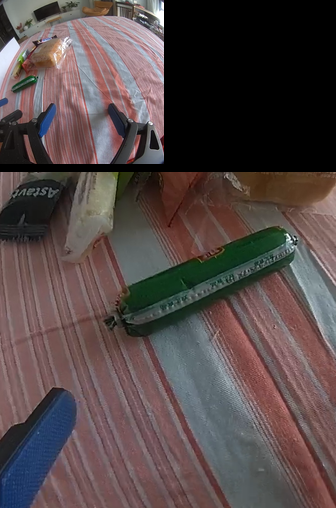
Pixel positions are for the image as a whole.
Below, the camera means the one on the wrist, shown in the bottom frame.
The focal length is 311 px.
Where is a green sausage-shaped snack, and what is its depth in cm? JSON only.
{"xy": [206, 280], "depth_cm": 13.3}
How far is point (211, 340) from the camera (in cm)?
14.2
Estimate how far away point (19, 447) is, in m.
0.068
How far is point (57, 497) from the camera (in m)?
0.098
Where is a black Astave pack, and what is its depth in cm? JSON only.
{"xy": [31, 197], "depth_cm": 16.2}
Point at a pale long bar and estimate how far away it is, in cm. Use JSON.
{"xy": [95, 189], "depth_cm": 13.7}
